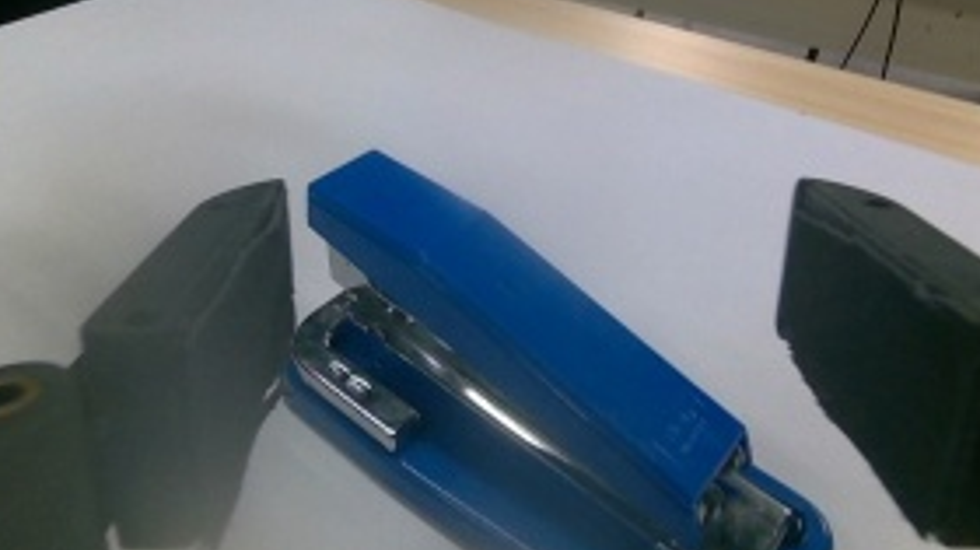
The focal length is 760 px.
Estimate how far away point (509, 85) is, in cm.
34.9
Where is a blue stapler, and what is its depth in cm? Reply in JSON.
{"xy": [470, 376], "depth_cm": 17.3}
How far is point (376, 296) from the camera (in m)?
0.191
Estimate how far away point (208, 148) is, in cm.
31.0
